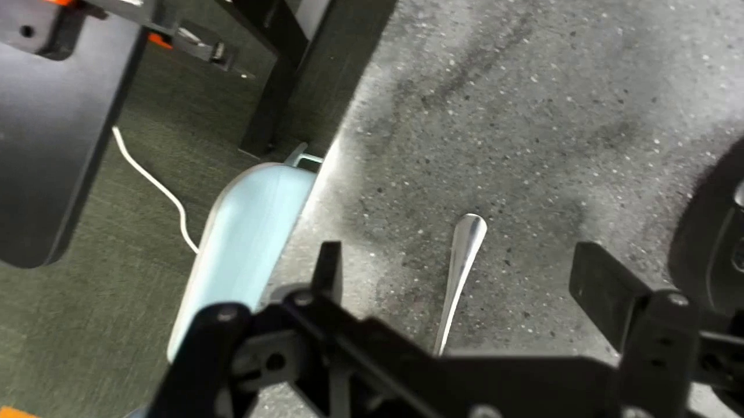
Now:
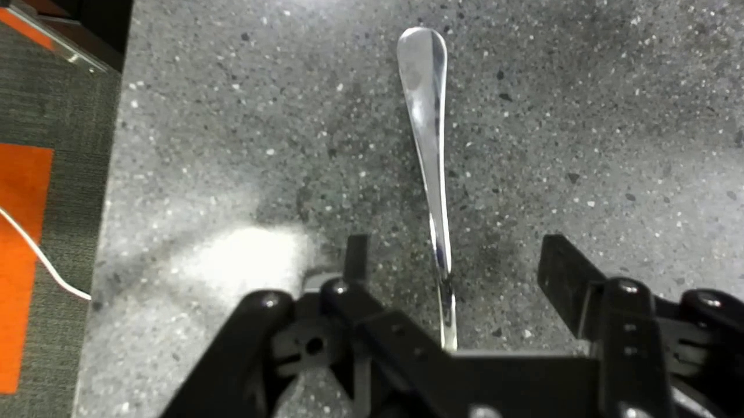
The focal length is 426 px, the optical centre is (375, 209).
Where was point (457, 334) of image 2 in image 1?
hidden
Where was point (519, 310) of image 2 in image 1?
hidden
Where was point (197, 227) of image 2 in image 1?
hidden
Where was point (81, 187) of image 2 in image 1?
[150, 82]
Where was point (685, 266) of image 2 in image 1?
hidden
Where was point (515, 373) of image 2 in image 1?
on the gripper
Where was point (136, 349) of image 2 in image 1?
hidden
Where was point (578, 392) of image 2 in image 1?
on the gripper
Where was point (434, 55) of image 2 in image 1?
[470, 225]
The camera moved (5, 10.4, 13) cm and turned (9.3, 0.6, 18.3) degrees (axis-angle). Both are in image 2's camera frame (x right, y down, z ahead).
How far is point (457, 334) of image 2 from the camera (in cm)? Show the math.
In image 1: hidden, so can't triangulate
Depth by eye ≈ 17.9 cm
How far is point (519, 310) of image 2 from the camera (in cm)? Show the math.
In image 1: hidden, so can't triangulate
Depth by eye ≈ 18.2 cm
